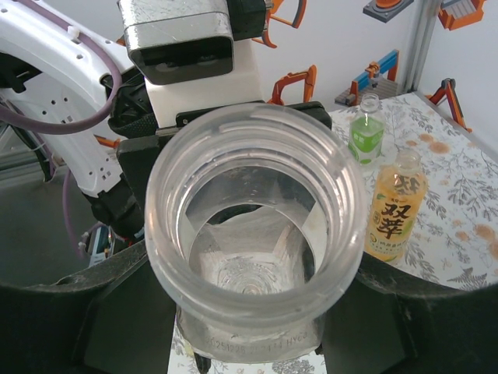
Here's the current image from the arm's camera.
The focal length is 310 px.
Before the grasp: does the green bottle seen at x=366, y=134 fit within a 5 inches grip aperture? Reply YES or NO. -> YES
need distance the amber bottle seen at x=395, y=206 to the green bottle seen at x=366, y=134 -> Measured point to point, the amber bottle seen at x=395, y=206 and the green bottle seen at x=366, y=134 are 9.0 inches apart.
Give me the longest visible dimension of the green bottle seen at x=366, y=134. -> Measured end to end, the green bottle seen at x=366, y=134 is approximately 5.6 inches.
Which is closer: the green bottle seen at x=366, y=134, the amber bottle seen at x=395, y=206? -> Of the green bottle seen at x=366, y=134 and the amber bottle seen at x=395, y=206, the camera is closer to the amber bottle.
